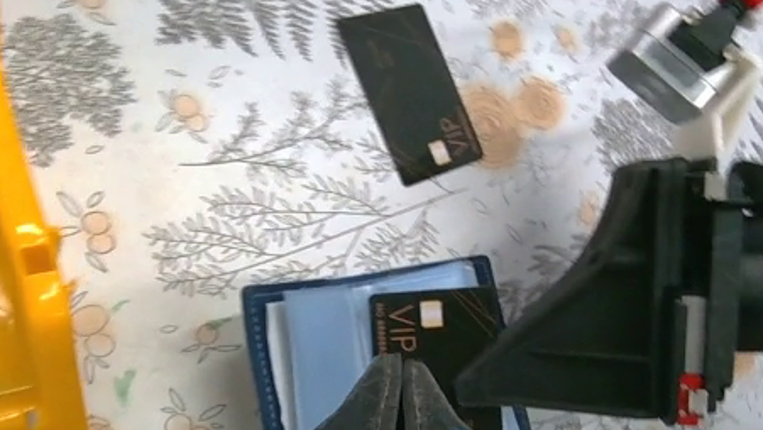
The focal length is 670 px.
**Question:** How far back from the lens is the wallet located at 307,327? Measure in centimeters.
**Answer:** 25 centimeters.

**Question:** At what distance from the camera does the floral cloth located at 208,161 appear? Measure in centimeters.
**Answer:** 27 centimeters.

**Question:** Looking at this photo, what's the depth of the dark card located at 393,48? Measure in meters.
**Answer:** 0.32 meters.

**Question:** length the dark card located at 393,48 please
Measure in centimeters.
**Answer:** 8 centimeters.

